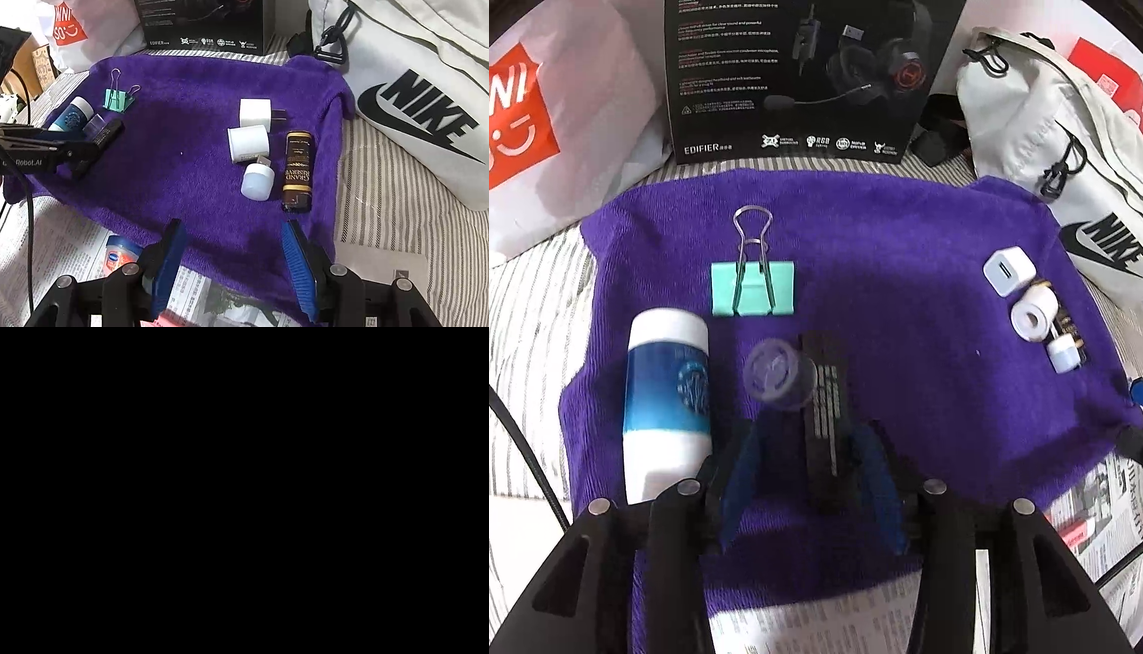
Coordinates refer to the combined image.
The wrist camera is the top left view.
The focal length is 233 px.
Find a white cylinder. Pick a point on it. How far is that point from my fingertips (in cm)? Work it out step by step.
Where the fingertips would meet: pixel (236, 229), depth ≈ 12.9 cm
White cylinder: pixel (249, 145), depth ≈ 18.7 cm
Forward = object depth - fingertip depth = 18.7 - 12.9 = 5.8 cm
Right of the fingertips ≈ 1.0 cm
Down from the fingertips ≈ -5.3 cm
Total distance = √(forward² + right² + down²) = √(5.8² + 1.0² + (-5.3)²) = 7.9 cm
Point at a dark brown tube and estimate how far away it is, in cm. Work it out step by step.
Pixel: (298, 171)
Opposite edges: (284, 171), (312, 172)
Span in the image = √((312 - 284)² + (172 - 171)²) = 28 px
Real span ≈ 2.3 cm
Depth = focal length · real span / span in the image = 233 · 2.3 / 28 = 19.1 cm
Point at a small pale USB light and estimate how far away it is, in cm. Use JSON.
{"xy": [258, 181], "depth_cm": 17.1}
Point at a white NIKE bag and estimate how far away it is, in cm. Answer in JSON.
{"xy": [419, 78], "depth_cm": 13.9}
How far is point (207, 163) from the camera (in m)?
0.209
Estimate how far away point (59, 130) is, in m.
0.210
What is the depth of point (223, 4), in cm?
26.2
